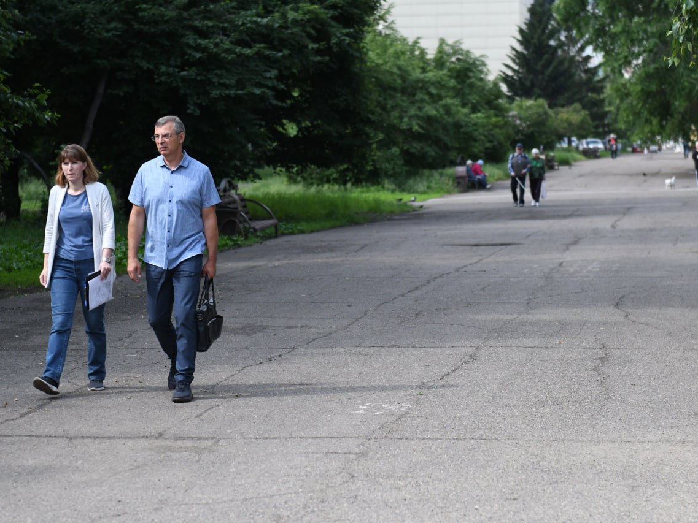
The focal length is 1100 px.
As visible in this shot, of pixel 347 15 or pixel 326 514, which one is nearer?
pixel 326 514

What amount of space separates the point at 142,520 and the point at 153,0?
1838 centimetres

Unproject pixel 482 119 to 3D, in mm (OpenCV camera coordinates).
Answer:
(6959, -7409, 57815)

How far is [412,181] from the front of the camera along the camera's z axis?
155 feet

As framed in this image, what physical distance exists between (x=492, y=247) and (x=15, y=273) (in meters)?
8.05

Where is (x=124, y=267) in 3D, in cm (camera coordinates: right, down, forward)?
(-342, 8, 1680)

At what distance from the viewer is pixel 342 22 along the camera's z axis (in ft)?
93.1

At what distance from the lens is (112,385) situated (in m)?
7.85

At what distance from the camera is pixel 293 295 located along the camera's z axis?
13188 millimetres

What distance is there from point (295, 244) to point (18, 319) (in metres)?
9.90

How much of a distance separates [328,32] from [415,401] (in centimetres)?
2109

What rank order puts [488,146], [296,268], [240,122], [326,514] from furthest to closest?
[488,146]
[240,122]
[296,268]
[326,514]

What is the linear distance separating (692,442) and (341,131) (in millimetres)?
23654

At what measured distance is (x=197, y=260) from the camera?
7.37 metres

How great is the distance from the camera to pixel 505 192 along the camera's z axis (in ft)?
144

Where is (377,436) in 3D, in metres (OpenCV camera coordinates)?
(0.16, 0.98, 6.17)

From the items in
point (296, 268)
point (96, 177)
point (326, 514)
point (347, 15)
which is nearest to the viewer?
point (326, 514)

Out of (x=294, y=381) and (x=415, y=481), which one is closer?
(x=415, y=481)

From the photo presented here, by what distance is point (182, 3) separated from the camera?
71.2 feet

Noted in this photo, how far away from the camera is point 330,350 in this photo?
9233mm

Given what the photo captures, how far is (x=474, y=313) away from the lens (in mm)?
11338

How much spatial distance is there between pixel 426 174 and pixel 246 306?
123 ft

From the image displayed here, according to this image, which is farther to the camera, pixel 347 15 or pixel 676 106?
pixel 676 106
